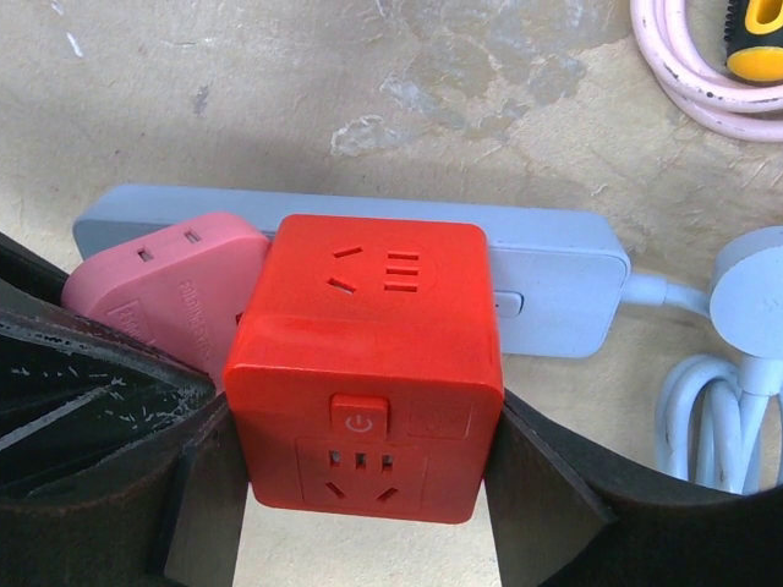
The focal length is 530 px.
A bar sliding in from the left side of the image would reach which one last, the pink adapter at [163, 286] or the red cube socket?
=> the red cube socket
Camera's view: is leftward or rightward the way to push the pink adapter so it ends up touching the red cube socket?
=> rightward
